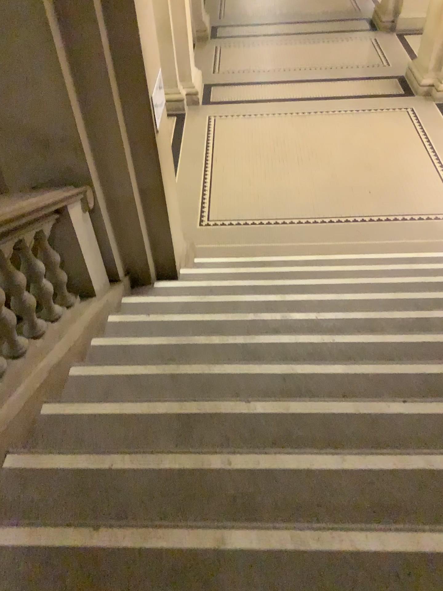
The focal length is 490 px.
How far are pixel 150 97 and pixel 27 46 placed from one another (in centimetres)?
86

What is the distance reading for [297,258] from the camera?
4418 millimetres

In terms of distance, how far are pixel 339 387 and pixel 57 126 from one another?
6.67 feet

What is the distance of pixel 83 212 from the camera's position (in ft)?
9.48

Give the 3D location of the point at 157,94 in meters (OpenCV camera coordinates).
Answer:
(-0.42, -1.30, 3.26)

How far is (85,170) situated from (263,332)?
4.67ft

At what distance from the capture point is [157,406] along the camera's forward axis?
214 centimetres

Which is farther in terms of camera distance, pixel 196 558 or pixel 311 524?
pixel 311 524

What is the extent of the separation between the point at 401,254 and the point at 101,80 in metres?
3.01

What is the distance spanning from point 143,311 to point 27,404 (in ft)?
4.31

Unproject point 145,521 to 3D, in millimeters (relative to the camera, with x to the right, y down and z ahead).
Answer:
(-241, 746, 1566)

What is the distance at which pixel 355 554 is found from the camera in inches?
54.3

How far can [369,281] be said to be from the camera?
12.3 feet

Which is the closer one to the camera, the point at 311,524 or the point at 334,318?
the point at 311,524

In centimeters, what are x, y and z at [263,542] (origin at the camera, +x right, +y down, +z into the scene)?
(12, 73, 141)

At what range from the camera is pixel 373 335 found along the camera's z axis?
9.12 ft

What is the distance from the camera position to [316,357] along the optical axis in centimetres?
255

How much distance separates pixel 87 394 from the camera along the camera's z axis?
87.5 inches

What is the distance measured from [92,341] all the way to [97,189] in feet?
3.13

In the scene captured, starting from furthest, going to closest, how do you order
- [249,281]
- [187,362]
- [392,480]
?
[249,281] → [187,362] → [392,480]

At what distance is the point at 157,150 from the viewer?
3.35m

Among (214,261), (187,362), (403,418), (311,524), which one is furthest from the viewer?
(214,261)
